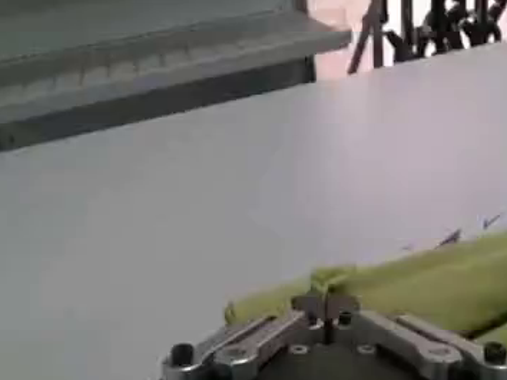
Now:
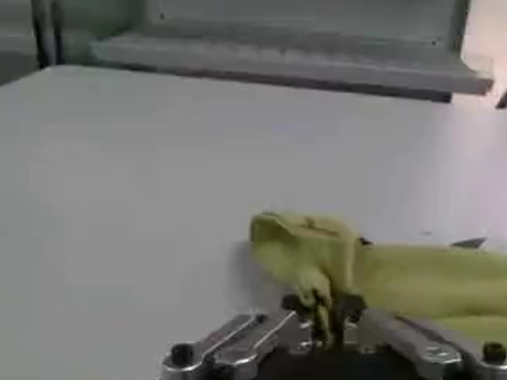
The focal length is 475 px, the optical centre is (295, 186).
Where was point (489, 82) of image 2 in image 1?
[347, 33]
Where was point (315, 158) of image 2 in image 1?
[246, 194]
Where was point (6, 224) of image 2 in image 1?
out of view
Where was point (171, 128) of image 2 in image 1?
[72, 216]
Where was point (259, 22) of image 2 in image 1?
[95, 37]
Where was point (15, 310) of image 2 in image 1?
out of view
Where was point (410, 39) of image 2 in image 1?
[255, 10]
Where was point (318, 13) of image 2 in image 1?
[155, 10]
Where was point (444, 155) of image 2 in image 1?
[363, 142]
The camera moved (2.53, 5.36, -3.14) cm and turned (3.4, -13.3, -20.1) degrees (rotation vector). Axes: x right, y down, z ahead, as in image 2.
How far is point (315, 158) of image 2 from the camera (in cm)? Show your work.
Match in image 1: (246, 194)
Lens distortion: small
Corrected for the turn = (246, 194) rotated by (-3.4, 13.3, 20.1) degrees = (350, 224)
Disparity in y = 224 - 158 = 66 px
Pixels from centre = 224 - 186 = 38 px
Depth = (focal length * move down - pixels from centre * move ahead) / disparity = (475 * 5.36 - 38 * (-3.14)) / 66 = (2546 - (-119.32)) / 66 = 2665.32 / 66 = 40.4 cm
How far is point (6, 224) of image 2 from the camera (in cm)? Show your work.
Match in image 1: out of view, so can't triangulate
Depth: about 26.9 cm
